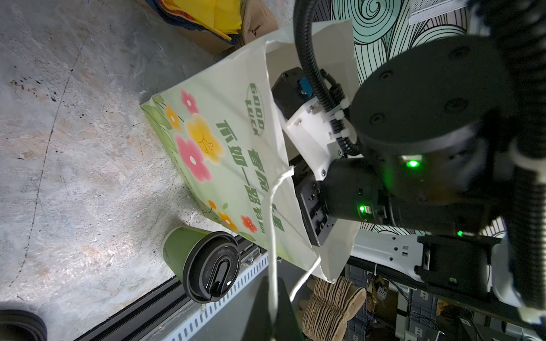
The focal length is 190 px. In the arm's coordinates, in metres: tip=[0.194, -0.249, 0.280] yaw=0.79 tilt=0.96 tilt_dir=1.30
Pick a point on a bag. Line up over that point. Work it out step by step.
Bag: pixel (213, 118)
Spot straight below the gripper: (117, 205)
Error right in the picture ≈ 0.027 m
Error up in the picture ≈ 0.090 m
Picture right, in the arm's axes = (cos(yaw), sin(yaw)) = (cos(0.79), sin(0.79)) = (0.704, 0.710)
Picture up, in the arm's axes = (-sin(yaw), cos(yaw)) = (-0.710, 0.704)
Move = error right × picture right + error up × picture up = 0.027 × (0.704, 0.710) + 0.090 × (-0.710, 0.704) = (-0.045, 0.083) m
Goal = tip + move = (0.194, -0.249) + (-0.045, 0.083) = (0.149, -0.166) m
Distance to move = √((-0.045)² + 0.083²) = 0.094 m
Lined up to begin with (within 0.02 m)? 0.094 ≥ 0.02, so no
